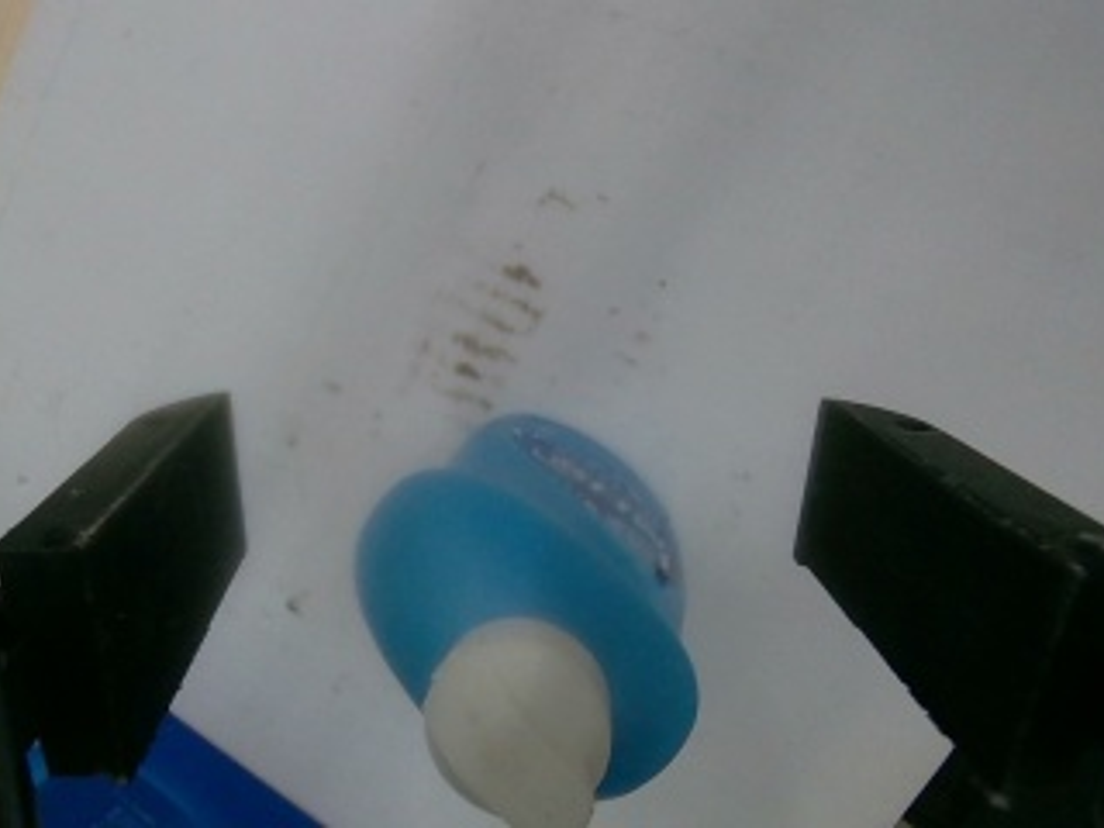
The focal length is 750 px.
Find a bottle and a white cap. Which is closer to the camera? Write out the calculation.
Bottle: pixel (519, 574), depth ≈ 15.0 cm
White cap: pixel (519, 715), depth ≈ 12.3 cm
Comparison: 12.3 < 15.0
Closer to the camera: white cap
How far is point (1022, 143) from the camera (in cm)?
26.3
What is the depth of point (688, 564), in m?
0.302
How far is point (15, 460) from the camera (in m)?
0.372
